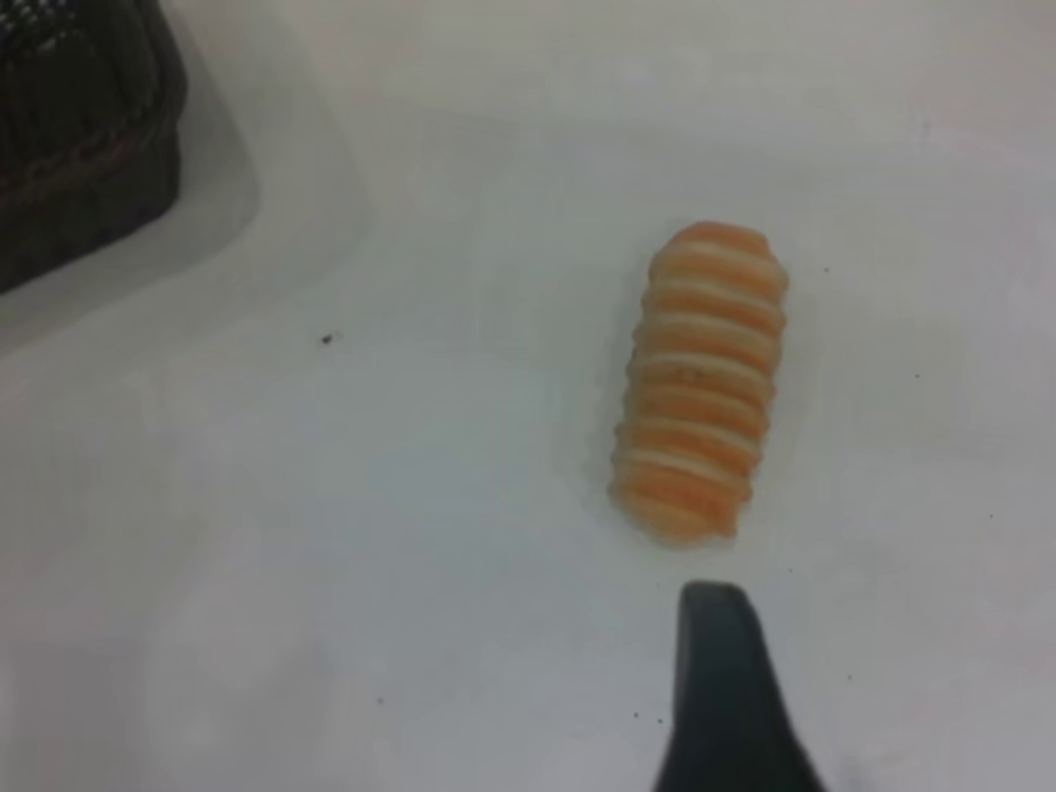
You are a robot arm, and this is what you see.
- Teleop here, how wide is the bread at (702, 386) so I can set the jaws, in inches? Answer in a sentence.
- The physical width of the bread at (702, 386) comes out to 2.5 inches.
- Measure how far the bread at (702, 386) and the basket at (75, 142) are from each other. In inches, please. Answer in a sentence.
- The bread at (702, 386) and the basket at (75, 142) are 11.9 inches apart.
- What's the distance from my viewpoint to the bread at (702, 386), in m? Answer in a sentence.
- The bread at (702, 386) is at a depth of 0.420 meters.
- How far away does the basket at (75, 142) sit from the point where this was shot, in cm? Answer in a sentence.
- The basket at (75, 142) appears at a camera distance of 46.1 centimeters.
